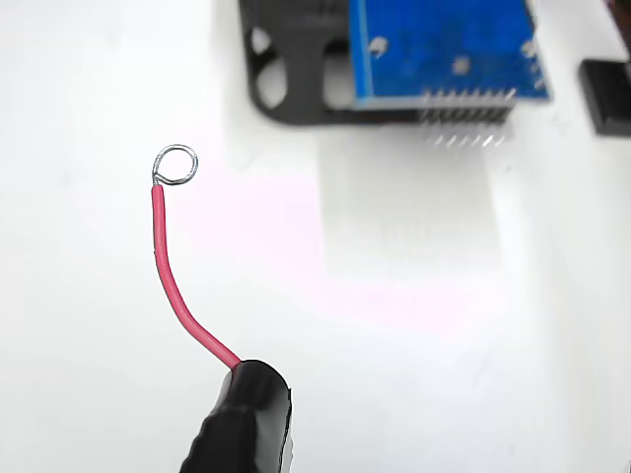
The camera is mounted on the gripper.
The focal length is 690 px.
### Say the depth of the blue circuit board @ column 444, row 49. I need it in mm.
286 mm or so.

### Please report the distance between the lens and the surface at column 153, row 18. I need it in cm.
The depth is 40.0 cm.

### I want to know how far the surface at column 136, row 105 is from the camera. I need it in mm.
364 mm.

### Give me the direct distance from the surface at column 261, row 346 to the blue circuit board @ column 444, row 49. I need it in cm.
Close to 15.5 cm.

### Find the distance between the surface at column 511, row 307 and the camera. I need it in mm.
Somewhere near 314 mm.

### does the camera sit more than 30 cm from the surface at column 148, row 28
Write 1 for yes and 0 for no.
1

